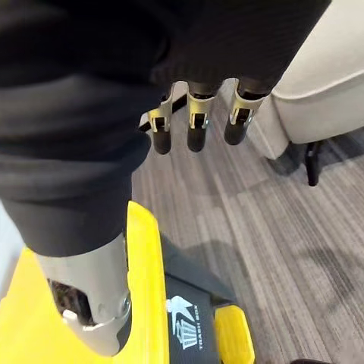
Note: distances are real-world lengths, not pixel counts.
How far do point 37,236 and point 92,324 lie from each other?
33 millimetres

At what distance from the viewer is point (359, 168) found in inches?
24.19

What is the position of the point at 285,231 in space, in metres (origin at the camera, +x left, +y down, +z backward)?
(-0.269, 0.130, -0.618)

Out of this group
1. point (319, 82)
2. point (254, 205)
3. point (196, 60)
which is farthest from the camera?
point (254, 205)

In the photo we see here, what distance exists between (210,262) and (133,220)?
1.400ft

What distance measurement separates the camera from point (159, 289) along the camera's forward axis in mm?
258

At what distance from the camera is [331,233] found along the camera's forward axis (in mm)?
565

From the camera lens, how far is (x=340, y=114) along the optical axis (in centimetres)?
45.5

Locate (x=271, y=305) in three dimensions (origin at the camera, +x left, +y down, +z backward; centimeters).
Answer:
(-20.8, 28.7, -54.1)

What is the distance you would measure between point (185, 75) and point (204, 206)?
74.1 centimetres

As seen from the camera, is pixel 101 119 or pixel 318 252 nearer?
pixel 101 119

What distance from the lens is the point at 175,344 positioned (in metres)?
0.30

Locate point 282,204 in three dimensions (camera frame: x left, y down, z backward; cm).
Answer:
(-27.9, 6.3, -66.4)

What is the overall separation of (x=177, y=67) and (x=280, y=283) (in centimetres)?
61.0

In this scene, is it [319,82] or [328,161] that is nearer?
[319,82]

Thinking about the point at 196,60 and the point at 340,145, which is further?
the point at 340,145

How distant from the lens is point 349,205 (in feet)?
1.90

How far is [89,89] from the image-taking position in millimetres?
42

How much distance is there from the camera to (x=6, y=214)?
49.6 cm

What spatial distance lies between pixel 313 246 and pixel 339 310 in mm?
138

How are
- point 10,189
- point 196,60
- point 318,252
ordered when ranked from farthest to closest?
point 318,252
point 196,60
point 10,189

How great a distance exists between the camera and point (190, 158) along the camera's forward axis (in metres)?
0.96

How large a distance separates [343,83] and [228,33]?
43.5 centimetres
